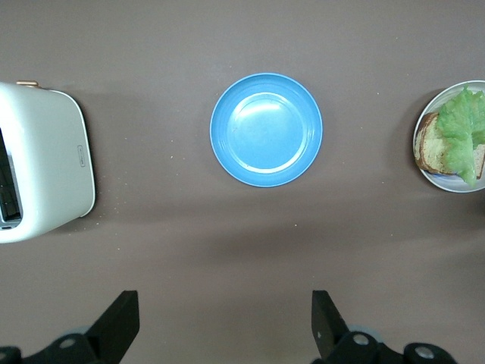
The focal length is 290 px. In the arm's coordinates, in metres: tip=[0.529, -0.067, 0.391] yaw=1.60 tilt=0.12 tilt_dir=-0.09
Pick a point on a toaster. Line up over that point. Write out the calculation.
Toaster: pixel (48, 191)
Where the gripper would land: (242, 176)
Error right in the picture ~ -0.275 m
Error up in the picture ~ 0.006 m (as if seen from straight overhead; perspective puts the point's pixel below the landing spot)
Picture right, in the arm's axes = (cos(yaw), sin(yaw)) = (cos(1.60), sin(1.60)) = (-0.029, 1.000)
Picture up, in the arm's axes = (-sin(yaw), cos(yaw)) = (-1.000, -0.029)
Move = error right * picture right + error up * picture up = -0.275 * (-0.029, 1.000) + 0.006 * (-1.000, -0.029) = (0.002, -0.275) m
Target = tip + move = (0.529, -0.067) + (0.002, -0.275) = (0.531, -0.342) m
Distance to move = sqrt(0.002**2 + (-0.275)**2) = 0.275 m
Lined up to begin with (within 0.02 m)? 0.275 >= 0.02, so no
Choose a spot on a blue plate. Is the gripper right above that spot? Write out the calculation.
Blue plate: pixel (267, 125)
Where the gripper would land: (242, 176)
Error right in the picture ~ 0.048 m
Error up in the picture ~ 0.090 m
Picture right, in the arm's axes = (cos(yaw), sin(yaw)) = (cos(1.60), sin(1.60)) = (-0.029, 1.000)
Picture up, in the arm's axes = (-sin(yaw), cos(yaw)) = (-1.000, -0.029)
Move = error right * picture right + error up * picture up = 0.048 * (-0.029, 1.000) + 0.090 * (-1.000, -0.029) = (-0.091, 0.045) m
Target = tip + move = (0.529, -0.067) + (-0.091, 0.045) = (0.438, -0.022) m
Distance to move = sqrt((-0.091)**2 + 0.045**2) = 0.102 m
Lined up (within 0.02 m)? 0.102 >= 0.02, so no
